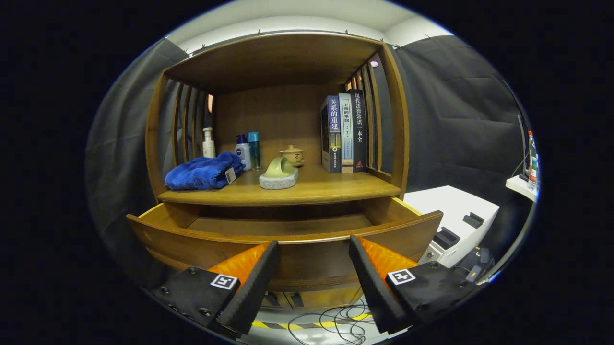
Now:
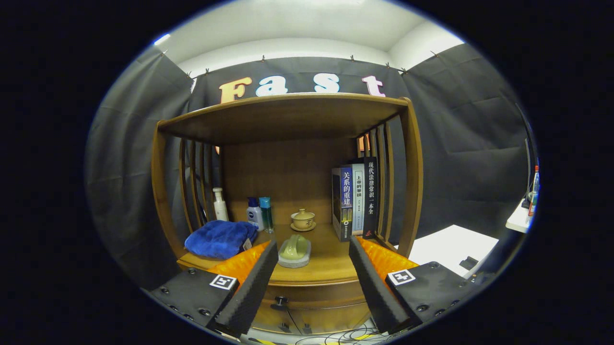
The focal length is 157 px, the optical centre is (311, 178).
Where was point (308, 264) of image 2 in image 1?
[294, 186]
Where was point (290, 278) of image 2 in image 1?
[273, 198]
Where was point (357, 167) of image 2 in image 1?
[343, 95]
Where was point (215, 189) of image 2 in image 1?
[205, 129]
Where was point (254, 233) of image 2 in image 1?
[240, 167]
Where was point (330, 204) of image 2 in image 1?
[319, 142]
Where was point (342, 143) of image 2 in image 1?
[332, 88]
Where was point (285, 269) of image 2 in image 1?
[268, 191]
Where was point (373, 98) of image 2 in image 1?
[352, 36]
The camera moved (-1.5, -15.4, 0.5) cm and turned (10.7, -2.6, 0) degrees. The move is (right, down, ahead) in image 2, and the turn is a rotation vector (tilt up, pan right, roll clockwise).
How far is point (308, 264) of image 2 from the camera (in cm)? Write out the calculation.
In image 1: (294, 186)
Lens distortion: too large to triangulate
Depth ≈ 32.1 cm
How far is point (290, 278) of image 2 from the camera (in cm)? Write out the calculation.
In image 1: (273, 198)
Lens distortion: too large to triangulate
Depth ≈ 26.7 cm
